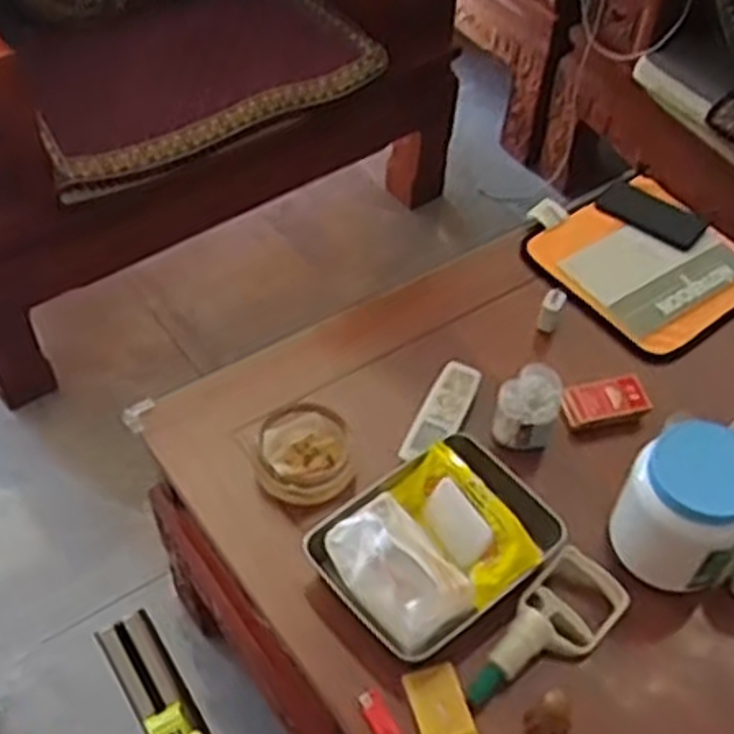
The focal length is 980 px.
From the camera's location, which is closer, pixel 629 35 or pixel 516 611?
pixel 516 611

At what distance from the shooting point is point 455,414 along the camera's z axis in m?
1.231

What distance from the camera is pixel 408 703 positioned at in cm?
104.0

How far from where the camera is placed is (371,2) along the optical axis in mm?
1868

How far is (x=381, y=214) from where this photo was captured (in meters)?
2.323

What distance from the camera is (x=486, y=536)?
42.66 inches

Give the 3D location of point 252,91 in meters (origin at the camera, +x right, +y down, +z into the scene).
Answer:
(-0.196, -0.476, 1.741)

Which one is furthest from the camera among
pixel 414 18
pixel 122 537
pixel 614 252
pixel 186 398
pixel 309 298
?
pixel 309 298

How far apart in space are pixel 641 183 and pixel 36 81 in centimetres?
105.8

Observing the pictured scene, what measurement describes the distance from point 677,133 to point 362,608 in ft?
4.262

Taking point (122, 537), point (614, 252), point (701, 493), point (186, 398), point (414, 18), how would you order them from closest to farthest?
point (701, 493), point (186, 398), point (614, 252), point (122, 537), point (414, 18)

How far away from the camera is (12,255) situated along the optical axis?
1.632 metres

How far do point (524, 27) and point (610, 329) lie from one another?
1145 millimetres

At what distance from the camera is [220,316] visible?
2.373 m

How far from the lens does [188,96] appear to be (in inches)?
69.05

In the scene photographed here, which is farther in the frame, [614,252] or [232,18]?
[232,18]

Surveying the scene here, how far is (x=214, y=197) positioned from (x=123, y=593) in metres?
0.743

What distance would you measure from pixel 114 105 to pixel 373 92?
1.656 ft

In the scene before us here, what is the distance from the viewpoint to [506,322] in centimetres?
143.0

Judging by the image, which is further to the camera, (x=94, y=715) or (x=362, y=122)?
(x=362, y=122)

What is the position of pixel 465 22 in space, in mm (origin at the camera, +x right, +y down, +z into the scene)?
(240, -828, 2388)

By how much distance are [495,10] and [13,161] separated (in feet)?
4.027

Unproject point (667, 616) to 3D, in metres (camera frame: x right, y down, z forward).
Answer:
(0.346, 0.287, 1.094)
